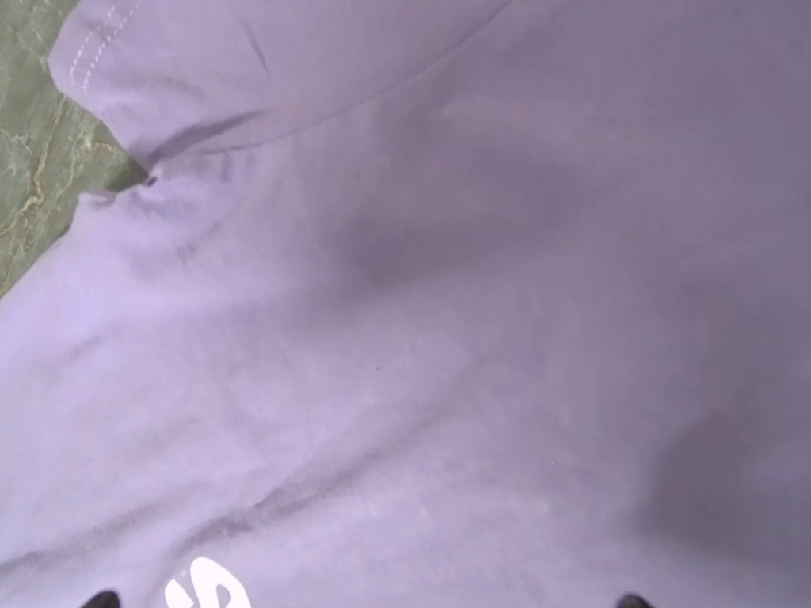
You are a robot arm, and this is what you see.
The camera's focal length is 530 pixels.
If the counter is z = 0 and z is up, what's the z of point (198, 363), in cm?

0.0

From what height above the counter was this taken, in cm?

12.1

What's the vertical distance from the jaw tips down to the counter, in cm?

4.1

